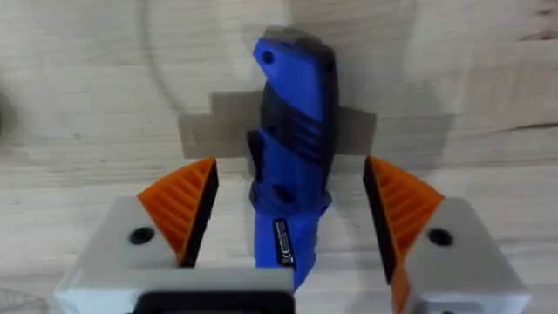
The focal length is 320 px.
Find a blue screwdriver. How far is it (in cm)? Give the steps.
Pixel: (295, 149)
Edge pixels: (251, 155), (331, 161)
Apparent span = sqrt((331 - 251)^2 + (161 - 155)^2) = 80 px
True span ≈ 5.0 cm
Distance from the camera = focal length * true span / apparent span = 320 * 5.0 / 80 = 20.0 cm
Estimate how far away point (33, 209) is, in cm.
25.9
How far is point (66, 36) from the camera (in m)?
0.187
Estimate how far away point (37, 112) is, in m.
0.213
